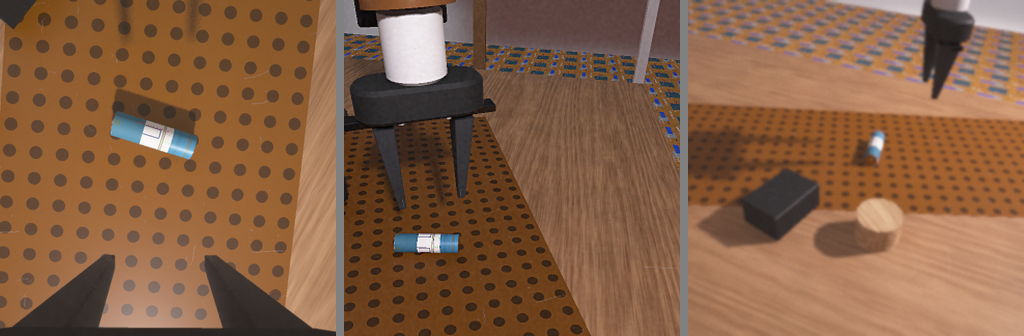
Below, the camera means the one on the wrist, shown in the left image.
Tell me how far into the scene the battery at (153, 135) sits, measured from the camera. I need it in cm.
22.4 centimetres
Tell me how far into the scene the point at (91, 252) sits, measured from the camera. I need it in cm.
24.6 centimetres
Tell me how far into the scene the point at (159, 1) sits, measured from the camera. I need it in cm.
23.9 centimetres
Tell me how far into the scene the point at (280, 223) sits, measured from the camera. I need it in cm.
26.0 centimetres
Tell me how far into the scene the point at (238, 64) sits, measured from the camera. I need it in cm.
24.8 centimetres
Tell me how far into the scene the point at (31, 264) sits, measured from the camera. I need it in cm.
24.2 centimetres
